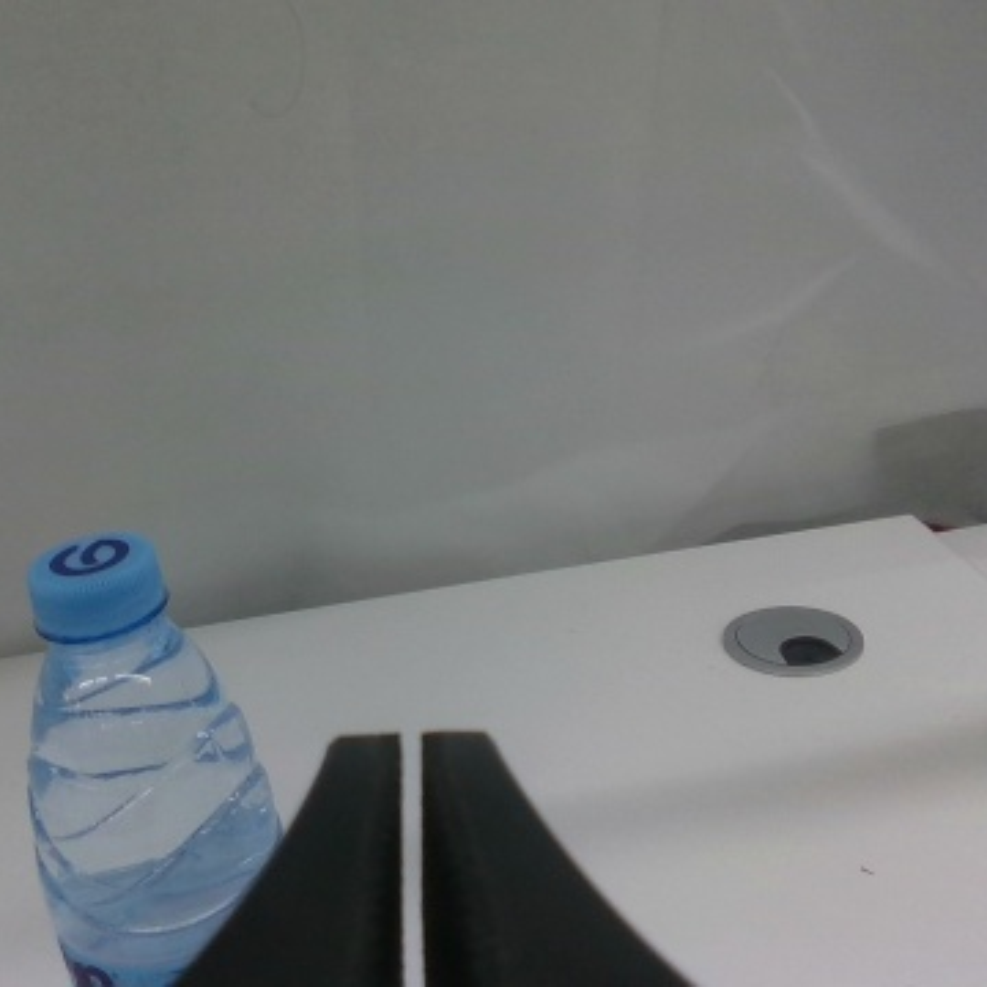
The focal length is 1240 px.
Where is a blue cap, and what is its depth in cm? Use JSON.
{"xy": [94, 579], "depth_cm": 27.5}
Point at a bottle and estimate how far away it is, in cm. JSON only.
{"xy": [157, 826], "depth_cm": 28.9}
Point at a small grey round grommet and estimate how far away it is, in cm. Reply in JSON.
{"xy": [790, 642], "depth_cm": 52.9}
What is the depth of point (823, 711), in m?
0.48
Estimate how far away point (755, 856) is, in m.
0.41
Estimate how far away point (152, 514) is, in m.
0.60
